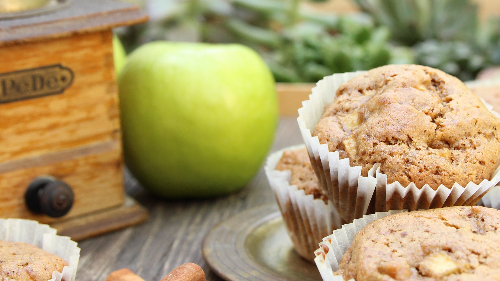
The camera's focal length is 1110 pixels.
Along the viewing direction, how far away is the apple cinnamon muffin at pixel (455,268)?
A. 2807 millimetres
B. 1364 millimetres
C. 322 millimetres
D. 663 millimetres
C
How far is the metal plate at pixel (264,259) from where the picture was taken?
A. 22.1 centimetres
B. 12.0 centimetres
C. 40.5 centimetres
C
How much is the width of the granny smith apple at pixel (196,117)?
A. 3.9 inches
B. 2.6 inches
B
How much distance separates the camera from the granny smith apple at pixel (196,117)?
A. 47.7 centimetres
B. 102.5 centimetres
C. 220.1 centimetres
A
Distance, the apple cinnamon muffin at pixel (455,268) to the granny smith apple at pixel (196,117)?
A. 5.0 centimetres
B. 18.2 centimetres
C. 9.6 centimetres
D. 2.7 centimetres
B
